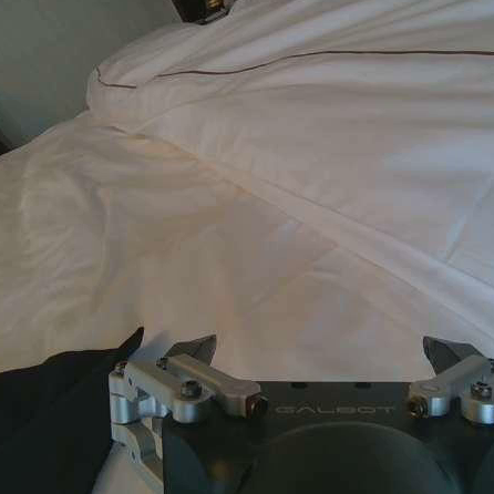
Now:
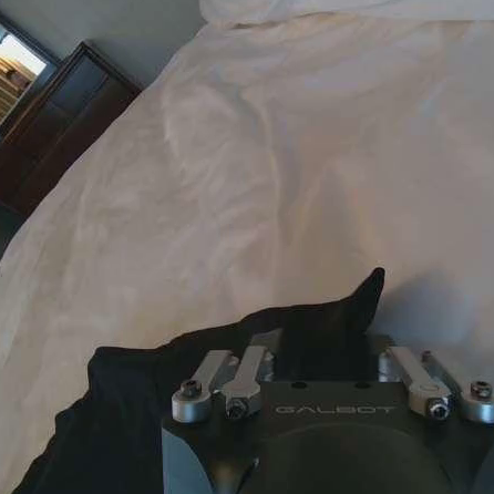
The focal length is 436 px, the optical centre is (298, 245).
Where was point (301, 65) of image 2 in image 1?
[148, 181]
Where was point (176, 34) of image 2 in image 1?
[60, 101]
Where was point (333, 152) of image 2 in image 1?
[145, 253]
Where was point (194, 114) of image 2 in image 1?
[51, 195]
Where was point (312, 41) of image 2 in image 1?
[163, 164]
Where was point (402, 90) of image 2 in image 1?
[199, 221]
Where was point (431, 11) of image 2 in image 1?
[229, 175]
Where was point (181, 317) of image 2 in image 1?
out of view
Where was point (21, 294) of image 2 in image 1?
out of view
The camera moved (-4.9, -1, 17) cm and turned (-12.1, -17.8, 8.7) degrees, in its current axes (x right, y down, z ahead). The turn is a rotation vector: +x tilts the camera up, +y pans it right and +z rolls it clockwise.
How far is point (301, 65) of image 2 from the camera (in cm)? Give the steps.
Same point in image 1: (148, 181)
Lens distortion: small
With the camera's turn undone = (148, 181) rotated by (12.1, 17.8, -8.7) degrees = (271, 103)
Parallax in y = 103 - 65 = 38 px
Pixels from centre = 103 - 245 = -142 px
Depth = (focal length × move down - pixels from centre × move ahead) / parallax = (436 × (-1) - (-142) × 17) / 38 = (-436 - (-2414)) / 38 = 1978 / 38 = 52.1 cm
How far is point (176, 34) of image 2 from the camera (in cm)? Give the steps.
Same point in image 1: (60, 101)
Lens distortion: small
With the camera's turn undone = (60, 101) rotated by (12.1, 17.8, -8.7) degrees = (178, 42)
Parallax in y = 42 - 34 = 8 px, too small to triangulate
Depth by eye ≈ 309.7 cm
